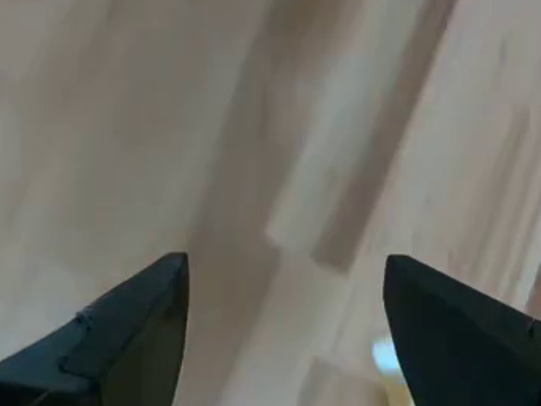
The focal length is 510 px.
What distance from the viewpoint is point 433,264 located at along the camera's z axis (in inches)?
9.90

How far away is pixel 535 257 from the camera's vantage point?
0.259 m

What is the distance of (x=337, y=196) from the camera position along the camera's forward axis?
0.811 feet

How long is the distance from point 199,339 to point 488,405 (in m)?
0.177

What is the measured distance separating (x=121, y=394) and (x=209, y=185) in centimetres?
18.0

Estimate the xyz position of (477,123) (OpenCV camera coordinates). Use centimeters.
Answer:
(10.4, -4.0, 25.9)

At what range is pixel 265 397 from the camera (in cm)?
23.6

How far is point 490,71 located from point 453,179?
60mm

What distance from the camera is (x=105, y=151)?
234 mm

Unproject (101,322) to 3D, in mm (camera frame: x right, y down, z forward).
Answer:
(-24, 17, 71)

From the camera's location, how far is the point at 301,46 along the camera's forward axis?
250mm

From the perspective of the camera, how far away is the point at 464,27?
26.2cm

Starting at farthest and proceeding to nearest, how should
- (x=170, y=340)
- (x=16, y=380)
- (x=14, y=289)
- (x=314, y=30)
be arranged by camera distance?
(x=314, y=30) > (x=14, y=289) > (x=170, y=340) > (x=16, y=380)

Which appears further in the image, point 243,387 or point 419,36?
point 419,36

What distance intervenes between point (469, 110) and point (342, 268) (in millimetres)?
103

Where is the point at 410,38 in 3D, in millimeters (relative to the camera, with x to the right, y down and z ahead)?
(70, -83, 258)

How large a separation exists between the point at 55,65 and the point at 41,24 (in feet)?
0.069

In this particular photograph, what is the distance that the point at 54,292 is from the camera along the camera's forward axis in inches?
8.92

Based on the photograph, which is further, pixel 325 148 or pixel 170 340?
pixel 325 148

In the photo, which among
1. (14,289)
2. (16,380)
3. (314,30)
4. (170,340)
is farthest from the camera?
(314,30)

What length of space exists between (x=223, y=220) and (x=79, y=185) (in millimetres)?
69

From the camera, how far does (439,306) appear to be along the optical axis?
84mm

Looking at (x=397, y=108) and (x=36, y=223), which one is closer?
(x=36, y=223)
